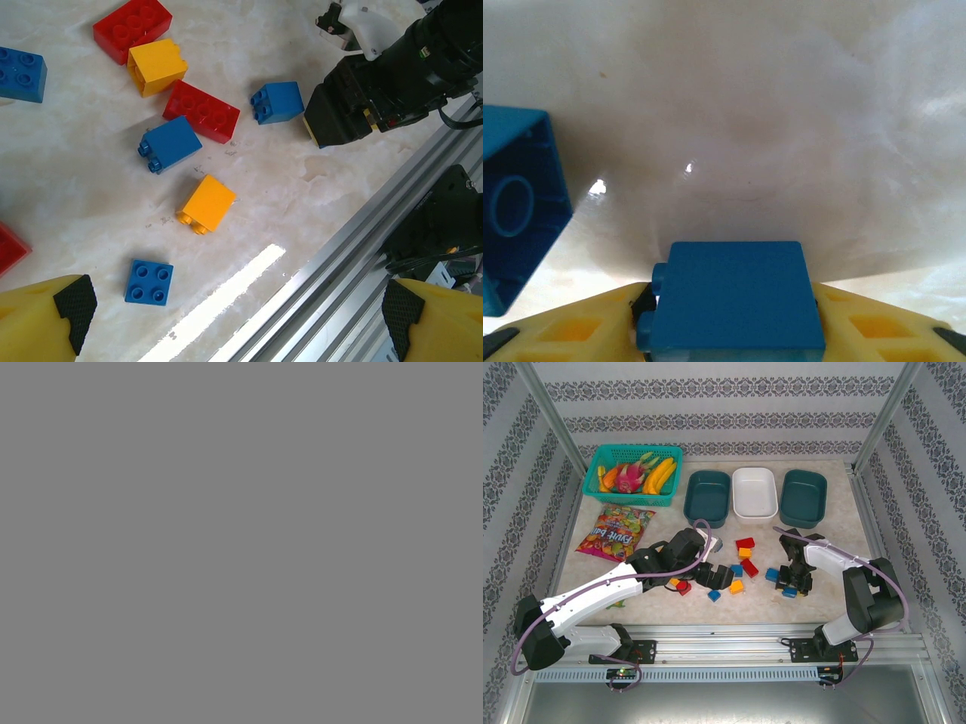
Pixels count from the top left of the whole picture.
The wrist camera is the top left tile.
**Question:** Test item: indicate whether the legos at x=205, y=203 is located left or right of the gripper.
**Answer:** left

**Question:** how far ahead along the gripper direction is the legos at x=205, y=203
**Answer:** 14.2cm

